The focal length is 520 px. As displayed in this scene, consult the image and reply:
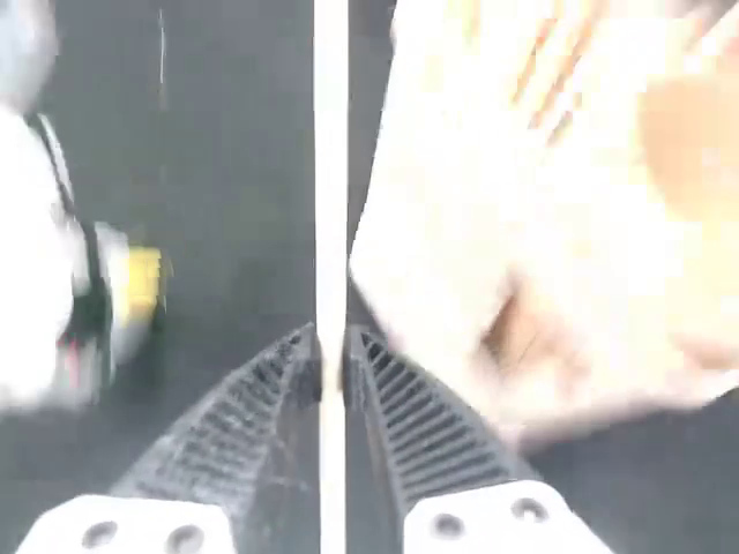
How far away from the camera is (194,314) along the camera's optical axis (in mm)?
280

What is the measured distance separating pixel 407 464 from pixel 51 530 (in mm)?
53

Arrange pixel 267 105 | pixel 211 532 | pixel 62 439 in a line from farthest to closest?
pixel 267 105
pixel 62 439
pixel 211 532

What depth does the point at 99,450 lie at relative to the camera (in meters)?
0.254

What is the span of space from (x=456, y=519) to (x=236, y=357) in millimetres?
215

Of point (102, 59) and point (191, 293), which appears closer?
point (191, 293)

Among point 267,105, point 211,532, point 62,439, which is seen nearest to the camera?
point 211,532

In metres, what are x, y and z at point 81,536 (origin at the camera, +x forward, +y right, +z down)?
(0.071, -0.038, 0.036)

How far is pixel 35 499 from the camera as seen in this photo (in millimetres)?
243

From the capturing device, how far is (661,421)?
28.9 cm

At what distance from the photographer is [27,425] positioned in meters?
0.253

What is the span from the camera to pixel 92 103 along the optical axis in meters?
0.326

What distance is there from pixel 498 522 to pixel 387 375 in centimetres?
4.2

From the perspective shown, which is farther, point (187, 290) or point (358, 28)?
point (358, 28)

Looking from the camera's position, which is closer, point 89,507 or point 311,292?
point 89,507

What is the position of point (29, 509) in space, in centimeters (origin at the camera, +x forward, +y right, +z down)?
(24.1, -15.4, 11.1)

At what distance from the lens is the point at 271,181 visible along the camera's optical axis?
312 mm

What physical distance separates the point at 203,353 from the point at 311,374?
0.557ft

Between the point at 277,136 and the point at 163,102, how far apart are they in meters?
0.077

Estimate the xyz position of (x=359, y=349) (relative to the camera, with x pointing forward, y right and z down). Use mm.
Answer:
(122, -1, 18)

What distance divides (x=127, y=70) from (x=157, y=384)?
8.17 inches

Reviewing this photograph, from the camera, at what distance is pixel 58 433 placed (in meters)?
0.253

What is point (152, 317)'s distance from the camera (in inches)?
10.92
